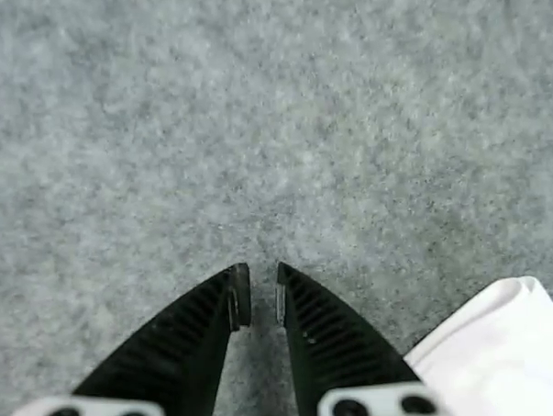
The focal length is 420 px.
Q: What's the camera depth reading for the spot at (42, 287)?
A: About 12.9 centimeters
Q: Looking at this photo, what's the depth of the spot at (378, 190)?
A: About 14.2 centimeters
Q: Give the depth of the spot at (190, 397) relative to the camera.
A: About 8.1 centimeters
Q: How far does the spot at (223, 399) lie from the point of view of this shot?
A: About 13.7 centimeters
